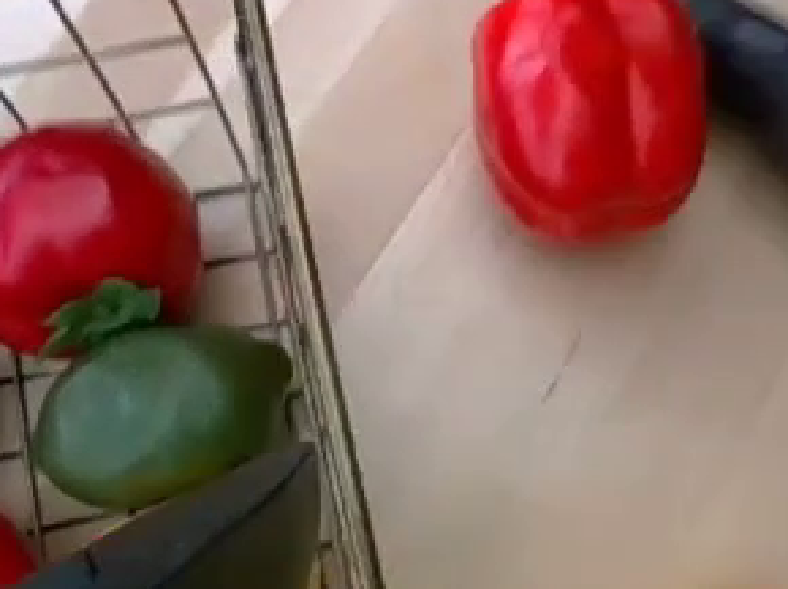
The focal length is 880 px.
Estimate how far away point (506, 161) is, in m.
0.261
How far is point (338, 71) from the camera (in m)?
0.316
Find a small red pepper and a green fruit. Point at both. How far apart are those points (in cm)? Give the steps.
Small red pepper: at (588, 47), depth ≈ 24.6 cm
Green fruit: at (164, 405), depth ≈ 24.5 cm
Gap across the image ≈ 15.5 cm
Depth gap = 24.6 − 24.5 = 0.1 cm
Total distance = √(gap across the image² + depth gap²) = √(15.5² + 0.1²) = 15.5 cm
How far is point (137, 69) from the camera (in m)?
0.311
